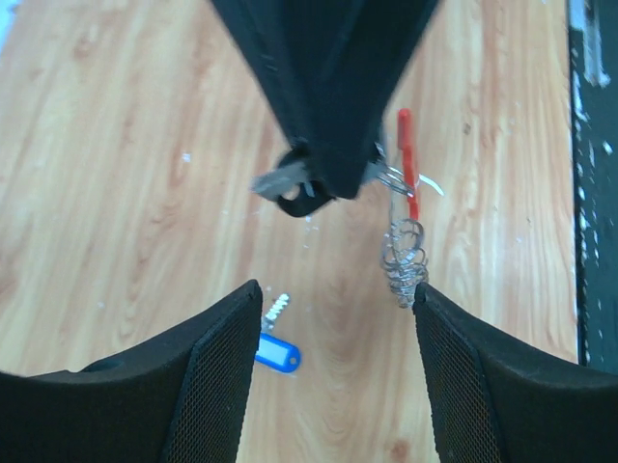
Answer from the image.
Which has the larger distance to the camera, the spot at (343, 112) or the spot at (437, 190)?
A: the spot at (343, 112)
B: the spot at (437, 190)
B
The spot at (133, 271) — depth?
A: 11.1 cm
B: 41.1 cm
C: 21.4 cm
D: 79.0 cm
B
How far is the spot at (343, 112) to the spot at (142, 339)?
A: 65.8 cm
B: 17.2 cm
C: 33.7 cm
C
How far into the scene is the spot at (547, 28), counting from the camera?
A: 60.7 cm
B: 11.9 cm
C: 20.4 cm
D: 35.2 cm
D
